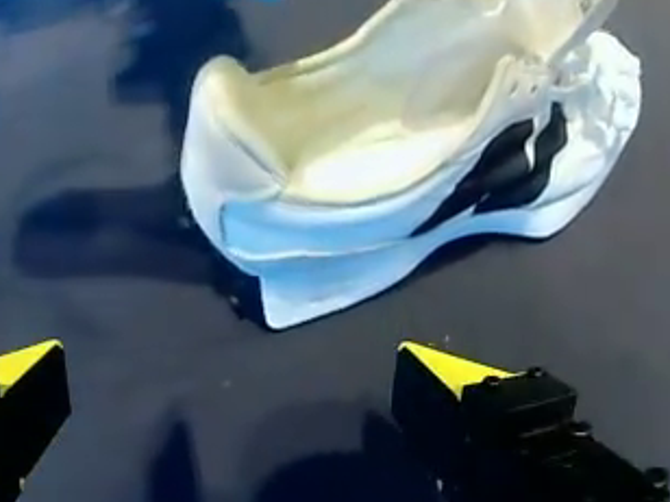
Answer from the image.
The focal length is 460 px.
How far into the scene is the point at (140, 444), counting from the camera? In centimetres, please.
19.5cm
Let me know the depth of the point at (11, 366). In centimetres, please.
7.6cm
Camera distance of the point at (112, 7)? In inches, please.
13.1in
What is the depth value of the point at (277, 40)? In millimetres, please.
307mm
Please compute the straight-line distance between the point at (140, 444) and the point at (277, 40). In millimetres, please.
280mm
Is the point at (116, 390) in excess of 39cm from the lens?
Nope
